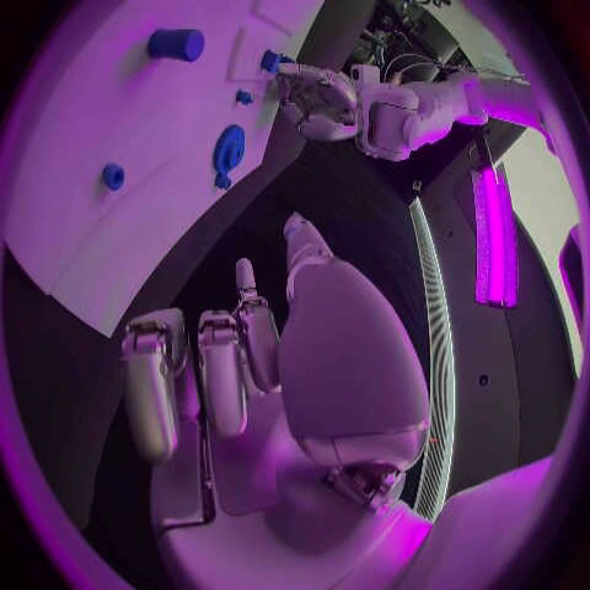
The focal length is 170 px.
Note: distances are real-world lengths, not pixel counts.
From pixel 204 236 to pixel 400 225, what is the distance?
2069 millimetres

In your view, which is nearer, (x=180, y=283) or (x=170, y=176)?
(x=170, y=176)

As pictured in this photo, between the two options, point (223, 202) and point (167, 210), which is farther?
point (223, 202)

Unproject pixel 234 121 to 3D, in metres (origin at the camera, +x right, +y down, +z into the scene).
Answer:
(-0.077, -0.190, 0.171)

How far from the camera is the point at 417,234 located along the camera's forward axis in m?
1.780

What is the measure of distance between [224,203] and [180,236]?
0.430 ft

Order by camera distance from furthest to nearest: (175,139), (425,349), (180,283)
(425,349)
(180,283)
(175,139)

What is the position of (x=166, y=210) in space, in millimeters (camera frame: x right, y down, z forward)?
(-146, -79, 153)

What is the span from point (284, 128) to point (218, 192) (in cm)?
25.0

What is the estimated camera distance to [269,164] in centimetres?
41.9

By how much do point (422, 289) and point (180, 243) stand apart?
76.35 inches

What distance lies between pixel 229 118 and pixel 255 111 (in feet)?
0.213

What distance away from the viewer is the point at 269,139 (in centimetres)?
31.4

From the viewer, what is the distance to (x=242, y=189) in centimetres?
35.4

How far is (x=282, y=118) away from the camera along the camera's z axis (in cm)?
29.6

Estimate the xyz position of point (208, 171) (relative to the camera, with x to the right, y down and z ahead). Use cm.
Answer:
(-11.5, -13.7, 18.9)

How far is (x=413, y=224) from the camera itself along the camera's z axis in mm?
1901

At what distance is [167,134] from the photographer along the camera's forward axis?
0.096 metres

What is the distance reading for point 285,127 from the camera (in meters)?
0.346

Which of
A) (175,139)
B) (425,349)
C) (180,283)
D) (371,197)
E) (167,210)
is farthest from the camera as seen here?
(371,197)

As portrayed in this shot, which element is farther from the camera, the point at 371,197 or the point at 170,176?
the point at 371,197

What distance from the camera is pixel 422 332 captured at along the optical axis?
117.9 centimetres

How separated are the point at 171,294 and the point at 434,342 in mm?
1773
